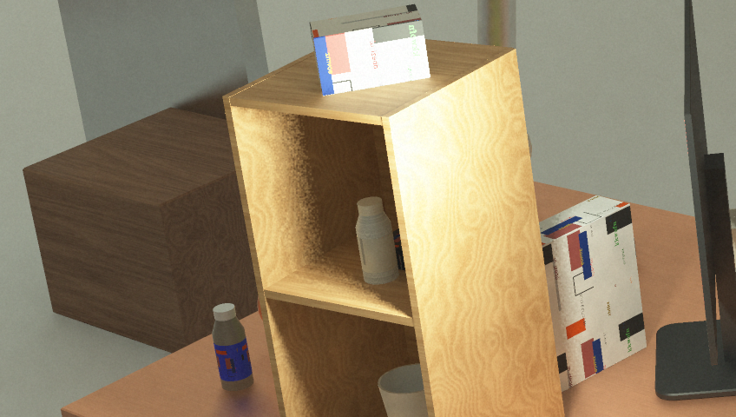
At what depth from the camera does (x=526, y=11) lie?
7.067 metres

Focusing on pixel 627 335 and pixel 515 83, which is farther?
pixel 627 335

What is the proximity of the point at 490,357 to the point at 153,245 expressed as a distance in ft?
7.287

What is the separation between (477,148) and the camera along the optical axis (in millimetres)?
2796

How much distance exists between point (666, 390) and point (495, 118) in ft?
1.559

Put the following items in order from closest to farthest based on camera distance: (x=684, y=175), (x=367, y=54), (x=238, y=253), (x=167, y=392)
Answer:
(x=367, y=54) → (x=167, y=392) → (x=238, y=253) → (x=684, y=175)

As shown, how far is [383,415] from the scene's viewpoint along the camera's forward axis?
310.6 cm

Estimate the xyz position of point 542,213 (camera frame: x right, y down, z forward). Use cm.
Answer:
(27.3, 0.7, 371.6)

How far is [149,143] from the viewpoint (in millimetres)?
5314

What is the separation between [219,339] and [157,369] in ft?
0.558

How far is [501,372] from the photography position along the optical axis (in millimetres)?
2886

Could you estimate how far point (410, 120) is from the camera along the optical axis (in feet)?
8.833

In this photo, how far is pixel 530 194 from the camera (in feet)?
9.475

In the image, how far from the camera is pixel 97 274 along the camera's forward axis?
5.211 metres

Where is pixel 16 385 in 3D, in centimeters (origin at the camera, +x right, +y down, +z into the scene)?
(-74.9, 37.7, 507.1)

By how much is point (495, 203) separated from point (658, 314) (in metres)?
0.547

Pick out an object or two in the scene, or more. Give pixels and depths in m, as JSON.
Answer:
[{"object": "bottle", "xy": [231, 349], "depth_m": 3.249}]

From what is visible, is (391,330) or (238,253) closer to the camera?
(391,330)
